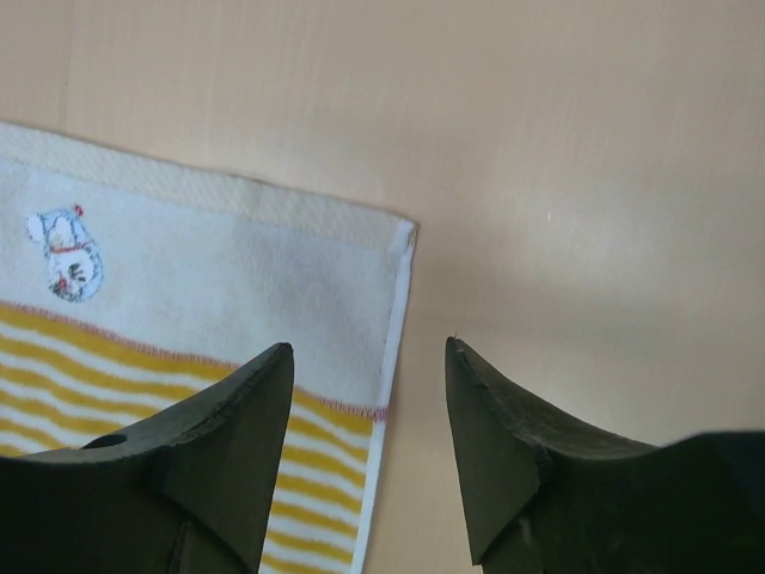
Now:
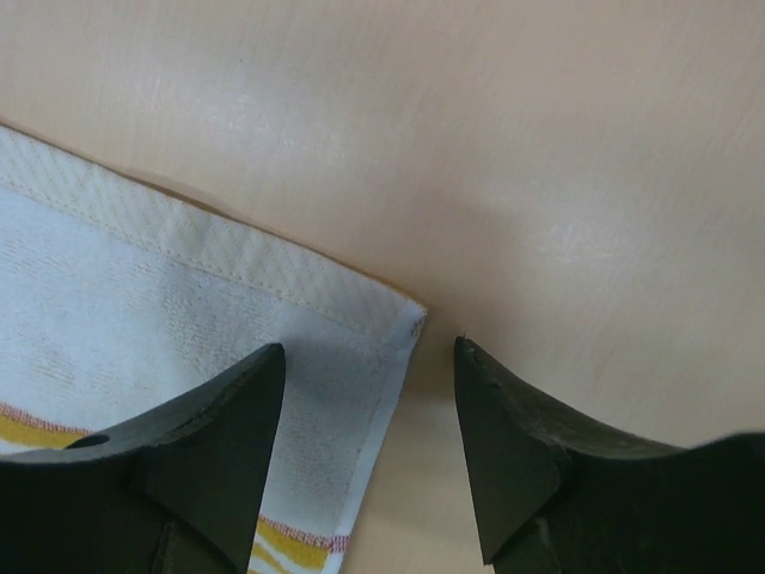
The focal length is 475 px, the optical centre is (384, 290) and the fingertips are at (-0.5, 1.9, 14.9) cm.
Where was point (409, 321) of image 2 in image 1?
[404, 233]
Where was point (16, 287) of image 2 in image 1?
[141, 258]
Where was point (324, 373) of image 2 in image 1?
[351, 281]
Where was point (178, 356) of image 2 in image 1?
[250, 284]
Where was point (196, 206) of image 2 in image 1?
[252, 181]
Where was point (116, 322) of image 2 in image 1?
[207, 270]
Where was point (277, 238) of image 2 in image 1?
[308, 193]
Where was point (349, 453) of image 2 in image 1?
[378, 343]
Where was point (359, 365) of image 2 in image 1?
[374, 271]
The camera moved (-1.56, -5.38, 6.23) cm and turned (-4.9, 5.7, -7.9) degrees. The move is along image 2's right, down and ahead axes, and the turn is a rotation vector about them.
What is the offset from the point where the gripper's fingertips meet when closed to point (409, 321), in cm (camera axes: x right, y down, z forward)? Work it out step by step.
Match in image 1: (404, 233)
Lens distortion: small
Without the rotation = (404, 233) rotated by (4.9, -5.7, 7.9) degrees = (367, 191)
Disparity in y = 191 - 321 = -130 px
Pixels from centre = 191 - 290 = -99 px
Depth = (focal length × move down - pixels from centre × move ahead) / disparity = (475 × (-5.38) - (-99) × 6.23) / (-130) = (-2555.5 - (-616.77)) / (-130) = -1938.73 / (-130) = 14.9 cm
Right of the camera = (x - centre x) × depth / focal length = (409 - 384) × 14.9 / 475 = 0.8 cm
Down from the camera = (y - centre y) × depth / focal length = (321 - 290) × 14.9 / 475 = 1.0 cm
Offset = (right, down, depth) - fingertips = (0.8, 1.0, 14.9) - (-0.5, 1.9, 14.9) = (1.3, -0.9, 0.0) cm
Is that point where the fingertips would close? maybe
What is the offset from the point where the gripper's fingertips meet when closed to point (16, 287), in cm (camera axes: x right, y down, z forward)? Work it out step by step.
Match in image 1: (141, 258)
Lens distortion: small
Without the rotation = (141, 258) rotated by (4.9, -5.7, 7.9) degrees = (85, 175)
Disparity in y = 175 - 287 = -112 px
Pixels from centre = 175 - 290 = -115 px
Depth = (focal length × move down - pixels from centre × move ahead) / disparity = (475 × (-5.38) - (-115) × 6.23) / (-112) = (-2555.5 - (-716.45)) / (-112) = -1839.05 / (-112) = 16.4 cm
Right of the camera ≈ -12.9 cm
Down from the camera ≈ -0.1 cm
Offset = (right, down, depth) - fingertips = (-12.9, -0.1, 16.4) - (-0.5, 1.9, 14.9) = (-12.4, -2.0, 1.5) cm
Is that point where the fingertips would close? no
